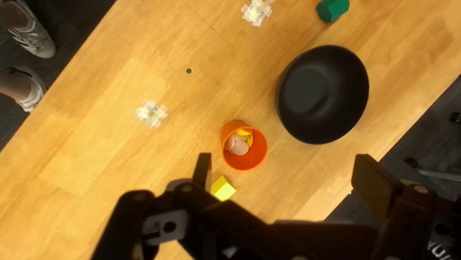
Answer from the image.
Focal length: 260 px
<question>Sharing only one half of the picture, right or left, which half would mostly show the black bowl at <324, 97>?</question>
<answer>Right.</answer>
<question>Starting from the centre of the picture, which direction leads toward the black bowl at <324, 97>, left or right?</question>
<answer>Right.</answer>
